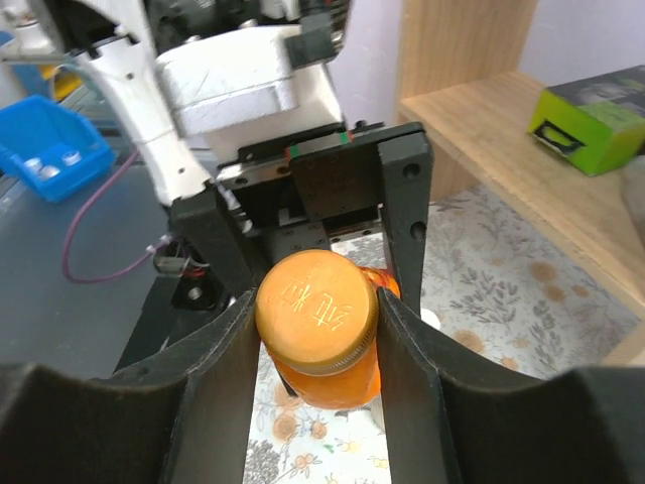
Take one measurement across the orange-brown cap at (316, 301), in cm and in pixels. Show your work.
True size ≈ 4.0 cm
Endpoints: (316, 250), (316, 374)
Size in pixels = 374 - 250 = 124 px
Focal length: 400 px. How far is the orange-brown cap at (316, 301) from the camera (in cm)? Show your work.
Depth = focal length * true size / size in pixels = 400 * 4.0 / 124 = 12.9 cm
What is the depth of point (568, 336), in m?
0.518
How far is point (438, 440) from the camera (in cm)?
6.6
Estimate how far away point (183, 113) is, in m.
0.122
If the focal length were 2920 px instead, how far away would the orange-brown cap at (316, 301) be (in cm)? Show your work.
Depth = focal length * true size / size in pixels = 2920 * 4.0 / 124 = 94.2 cm
